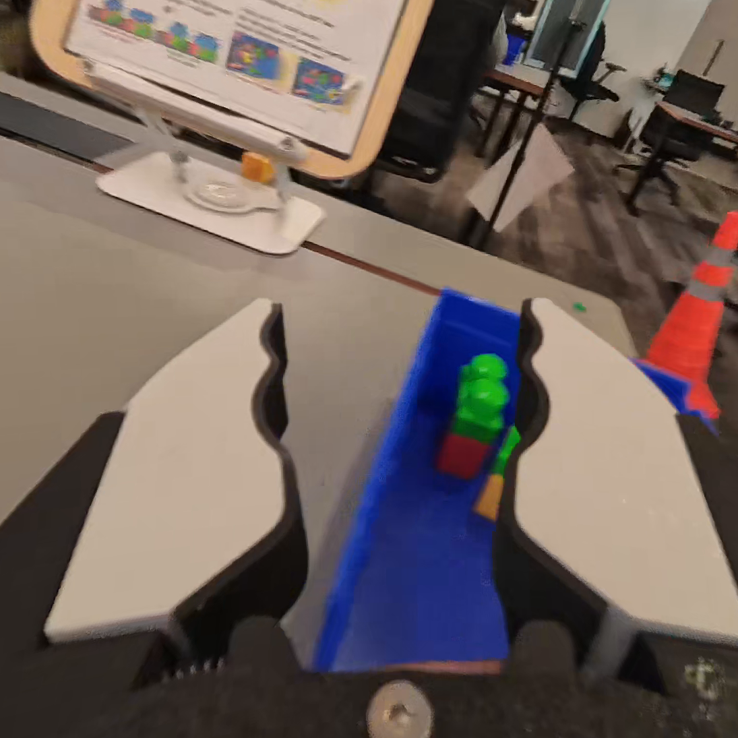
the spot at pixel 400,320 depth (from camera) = 56.7 cm
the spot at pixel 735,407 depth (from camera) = 210.3 cm
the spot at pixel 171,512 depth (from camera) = 7.6 cm
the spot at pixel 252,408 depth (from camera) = 9.3 cm
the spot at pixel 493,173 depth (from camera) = 232.2 cm
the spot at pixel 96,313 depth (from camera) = 45.2 cm
